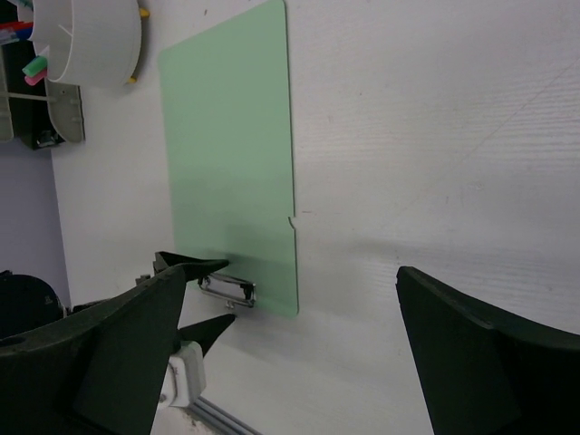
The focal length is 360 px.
<question>Nearer to camera: the point at <463, 130>, or the clipboard at pixel <231, 154>?</question>
<answer>It looks like the point at <463, 130> is nearer.</answer>
<question>Nearer to camera: the metal rail at pixel <227, 419>, or the point at <393, 203>?</question>
<answer>It looks like the point at <393, 203> is nearer.</answer>
<question>Nearer to camera: the point at <120, 35>, or the point at <352, 329>?</question>
<answer>It looks like the point at <352, 329> is nearer.</answer>
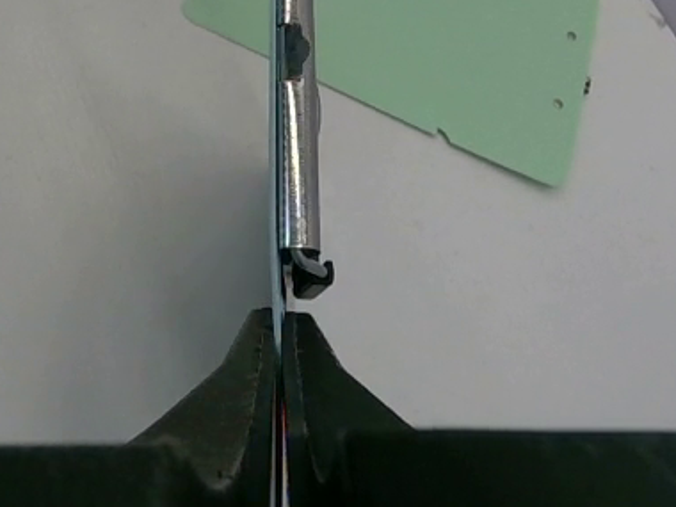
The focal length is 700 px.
<question>Nearer to camera: the green clipboard at pixel <418, 4>, or the blue clipboard at pixel <297, 57>?</question>
<answer>It looks like the blue clipboard is nearer.</answer>
<question>Nearer to camera: the point at <349, 422>, or the point at <299, 340>?</question>
<answer>It looks like the point at <349, 422> is nearer.</answer>
<question>Nearer to camera: the point at <440, 169>, or the point at <232, 271>?</question>
<answer>It looks like the point at <232, 271> is nearer.</answer>
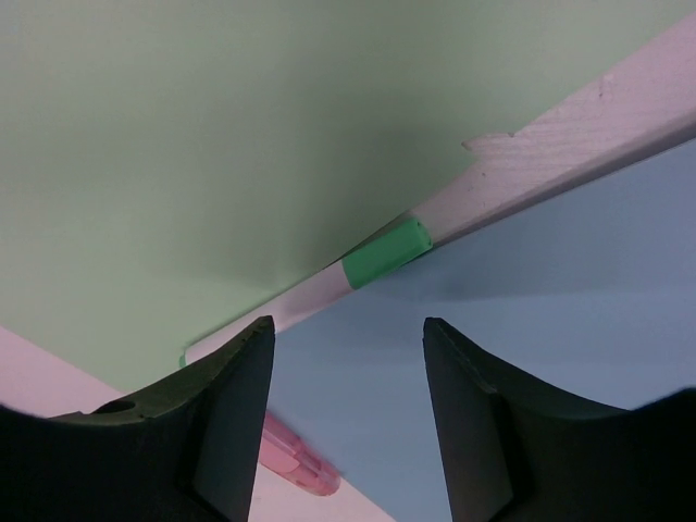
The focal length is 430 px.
<question>Nearer to camera: the point at <618, 172>, or the point at <467, 427>?</question>
<answer>It looks like the point at <467, 427> is nearer.</answer>
<question>Nearer to camera: the point at <660, 325>, or the point at <70, 86>?</question>
<answer>It looks like the point at <70, 86> is nearer.</answer>
<question>Nearer to camera: the point at <191, 374>, or the point at <195, 301>?</question>
<answer>It looks like the point at <191, 374> is nearer.</answer>
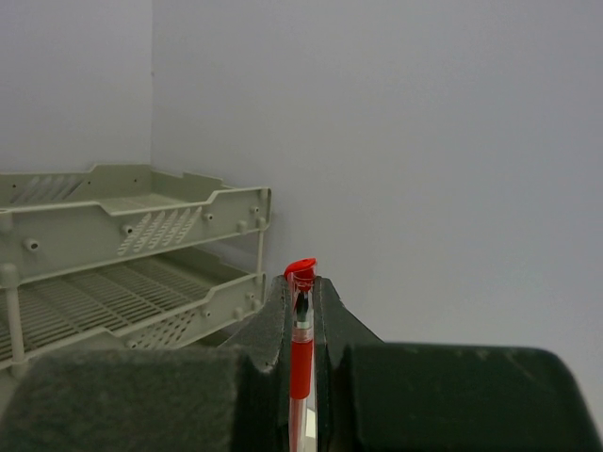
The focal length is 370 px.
<question>Nearer to camera: the point at <187, 142>, or the point at <355, 236>?</question>
<answer>It looks like the point at <355, 236> is nearer.</answer>
<question>Nearer to camera: the point at <195, 167>, or the point at <360, 282>?</question>
<answer>It looks like the point at <360, 282> is nearer.</answer>
<question>Nearer to camera: the point at <276, 331>, or the point at <382, 181>?</question>
<answer>It looks like the point at <276, 331> is nearer.</answer>
